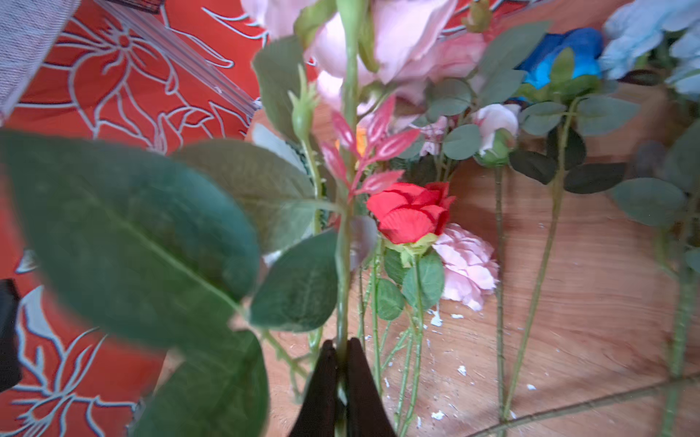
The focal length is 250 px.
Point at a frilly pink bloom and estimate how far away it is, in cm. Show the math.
Location: (465, 252)
Opposite edges: (445, 298), (481, 238)
Span in pixels = sqrt((481 - 445)^2 + (298 - 238)^2) = 70 px
Physical span ≈ 5.8 cm
Depth = focal length * physical span / span in pixels = 250 * 5.8 / 70 = 20.7 cm
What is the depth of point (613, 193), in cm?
19.9
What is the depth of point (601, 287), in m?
0.191
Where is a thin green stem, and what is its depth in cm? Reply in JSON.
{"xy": [577, 407], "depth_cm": 17.6}
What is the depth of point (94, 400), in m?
0.466
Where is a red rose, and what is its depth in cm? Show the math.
Location: (409, 208)
Opposite edges: (405, 183), (422, 237)
Span in pixels = sqrt((422 - 405)^2 + (237 - 183)^2) = 57 px
Physical span ≈ 4.7 cm
Depth = focal length * physical span / span in pixels = 250 * 4.7 / 57 = 20.6 cm
